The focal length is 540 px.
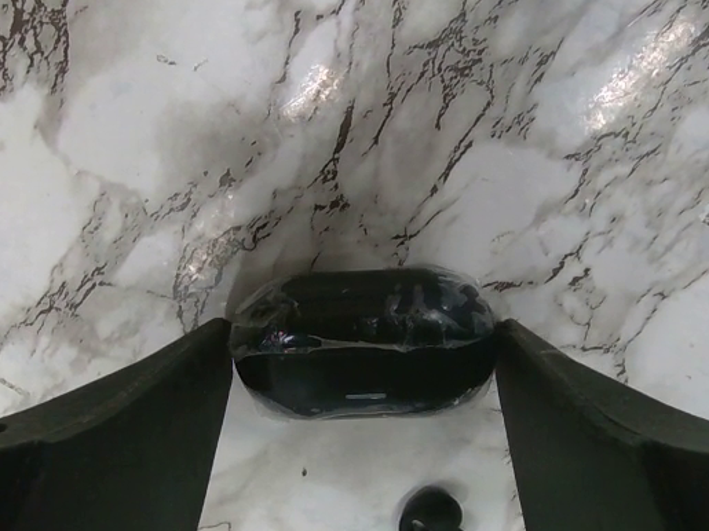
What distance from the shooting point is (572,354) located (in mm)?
152

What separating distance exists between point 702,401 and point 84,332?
18.4 cm

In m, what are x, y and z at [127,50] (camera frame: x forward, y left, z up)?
(0.130, 0.053, 0.051)

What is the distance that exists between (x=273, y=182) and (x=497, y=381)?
8.1cm

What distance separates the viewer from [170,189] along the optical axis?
0.464 ft

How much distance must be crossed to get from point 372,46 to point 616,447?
0.099m

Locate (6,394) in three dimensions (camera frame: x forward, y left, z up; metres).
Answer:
(0.168, 0.105, -0.039)

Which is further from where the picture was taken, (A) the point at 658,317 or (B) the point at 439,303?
(A) the point at 658,317

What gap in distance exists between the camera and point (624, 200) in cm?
13.5

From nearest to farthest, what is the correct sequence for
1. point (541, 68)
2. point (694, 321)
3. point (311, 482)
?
1. point (541, 68)
2. point (694, 321)
3. point (311, 482)

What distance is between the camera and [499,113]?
129 millimetres

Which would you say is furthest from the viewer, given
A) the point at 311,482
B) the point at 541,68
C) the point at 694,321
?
the point at 311,482

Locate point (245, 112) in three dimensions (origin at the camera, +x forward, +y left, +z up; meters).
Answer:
(0.133, 0.026, 0.037)

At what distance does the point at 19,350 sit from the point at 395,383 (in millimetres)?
112

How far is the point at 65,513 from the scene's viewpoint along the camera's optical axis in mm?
75

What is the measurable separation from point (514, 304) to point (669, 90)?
6.6 centimetres

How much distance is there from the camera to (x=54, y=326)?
15.8cm

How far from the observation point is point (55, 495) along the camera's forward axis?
73 millimetres

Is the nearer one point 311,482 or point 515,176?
point 515,176

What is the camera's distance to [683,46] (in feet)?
0.397

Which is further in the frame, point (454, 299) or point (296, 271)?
point (296, 271)

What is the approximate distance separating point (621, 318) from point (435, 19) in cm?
9.4

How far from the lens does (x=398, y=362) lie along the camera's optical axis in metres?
0.127
